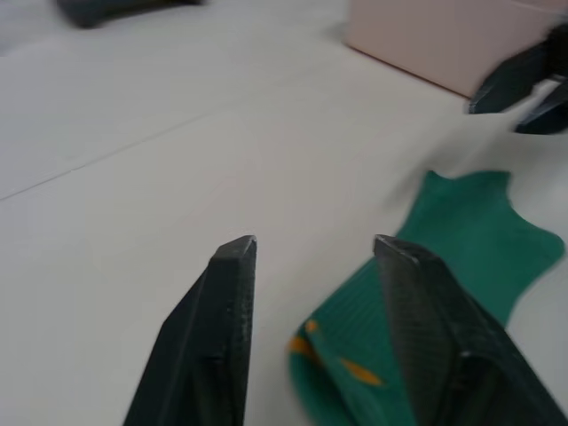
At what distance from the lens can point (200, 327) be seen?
0.061m

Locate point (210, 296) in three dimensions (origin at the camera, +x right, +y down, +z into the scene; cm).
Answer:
(-1.4, 1.6, 6.7)

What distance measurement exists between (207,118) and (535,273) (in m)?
0.267

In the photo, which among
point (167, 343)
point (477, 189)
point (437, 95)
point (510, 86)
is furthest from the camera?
point (437, 95)

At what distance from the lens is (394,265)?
8.3 centimetres

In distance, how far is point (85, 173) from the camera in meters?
0.250

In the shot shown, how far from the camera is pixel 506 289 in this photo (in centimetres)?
20.0

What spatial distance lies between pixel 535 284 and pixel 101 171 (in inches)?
11.52

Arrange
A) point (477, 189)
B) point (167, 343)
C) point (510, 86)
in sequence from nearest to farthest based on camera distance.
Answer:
point (167, 343) → point (510, 86) → point (477, 189)

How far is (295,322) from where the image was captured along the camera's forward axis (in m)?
0.178

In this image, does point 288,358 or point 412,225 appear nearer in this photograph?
point 288,358

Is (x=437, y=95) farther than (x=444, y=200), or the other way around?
(x=437, y=95)

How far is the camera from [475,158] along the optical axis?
29.2 cm

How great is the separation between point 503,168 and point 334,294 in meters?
0.196

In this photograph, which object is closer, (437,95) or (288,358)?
(288,358)

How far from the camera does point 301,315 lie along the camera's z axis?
0.595ft

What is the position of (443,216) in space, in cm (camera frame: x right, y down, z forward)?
(10.7, 0.3, 23.7)

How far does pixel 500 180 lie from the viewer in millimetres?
272

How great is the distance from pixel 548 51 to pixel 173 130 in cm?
26.3

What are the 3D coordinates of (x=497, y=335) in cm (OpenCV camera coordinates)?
(3.7, 2.2, 6.1)

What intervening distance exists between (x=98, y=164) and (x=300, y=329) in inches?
7.49

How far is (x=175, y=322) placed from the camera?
0.066 metres

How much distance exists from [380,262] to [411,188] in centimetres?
18.3
